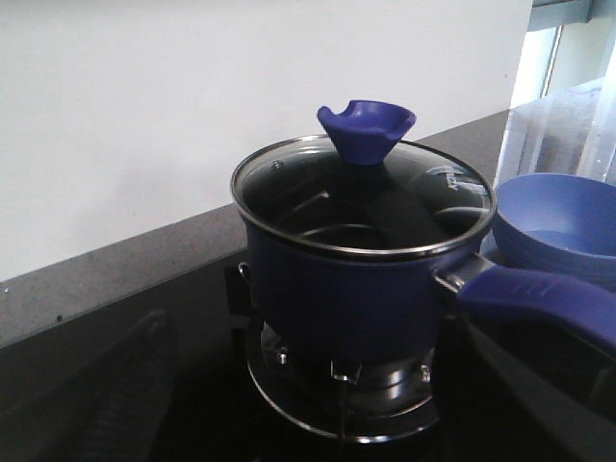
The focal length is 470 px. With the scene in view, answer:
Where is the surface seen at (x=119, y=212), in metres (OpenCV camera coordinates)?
(-0.200, 0.001, 0.506)

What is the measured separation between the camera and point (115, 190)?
493 millimetres

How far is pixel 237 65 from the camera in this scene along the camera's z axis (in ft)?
1.68

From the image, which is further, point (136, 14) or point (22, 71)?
point (136, 14)

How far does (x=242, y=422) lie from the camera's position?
0.33 m

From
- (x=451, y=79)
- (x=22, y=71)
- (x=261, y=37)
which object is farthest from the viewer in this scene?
(x=451, y=79)

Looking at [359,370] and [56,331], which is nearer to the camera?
[359,370]

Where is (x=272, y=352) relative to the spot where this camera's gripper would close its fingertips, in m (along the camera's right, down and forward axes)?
(-0.027, 0.077, 0.255)

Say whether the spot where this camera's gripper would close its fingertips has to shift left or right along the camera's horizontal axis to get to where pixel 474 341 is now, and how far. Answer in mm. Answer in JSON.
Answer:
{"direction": "right", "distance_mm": 35}

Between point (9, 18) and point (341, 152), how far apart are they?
297 millimetres

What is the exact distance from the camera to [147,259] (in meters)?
0.49

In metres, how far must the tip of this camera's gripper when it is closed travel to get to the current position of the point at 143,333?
0.04

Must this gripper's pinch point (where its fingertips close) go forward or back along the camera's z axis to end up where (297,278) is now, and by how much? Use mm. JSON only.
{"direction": "forward", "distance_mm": 149}

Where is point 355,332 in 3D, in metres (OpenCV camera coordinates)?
(0.027, 0.069, 0.270)

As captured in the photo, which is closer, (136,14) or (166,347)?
(166,347)

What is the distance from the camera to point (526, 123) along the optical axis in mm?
799

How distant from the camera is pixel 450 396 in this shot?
10.1 cm

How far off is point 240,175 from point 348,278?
11.0 centimetres

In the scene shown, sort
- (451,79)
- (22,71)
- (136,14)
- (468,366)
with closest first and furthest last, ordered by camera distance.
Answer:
(468,366), (22,71), (136,14), (451,79)

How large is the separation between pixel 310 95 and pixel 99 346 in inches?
14.33

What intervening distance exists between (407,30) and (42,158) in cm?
46.6

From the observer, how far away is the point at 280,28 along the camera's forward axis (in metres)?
0.52

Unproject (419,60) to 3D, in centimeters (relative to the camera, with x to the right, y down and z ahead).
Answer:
(15.6, -21.4, 67.4)

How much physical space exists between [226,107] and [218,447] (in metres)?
0.34

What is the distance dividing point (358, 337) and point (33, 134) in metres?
0.34

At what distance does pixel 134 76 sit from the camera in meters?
0.45

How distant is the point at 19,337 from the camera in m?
0.41
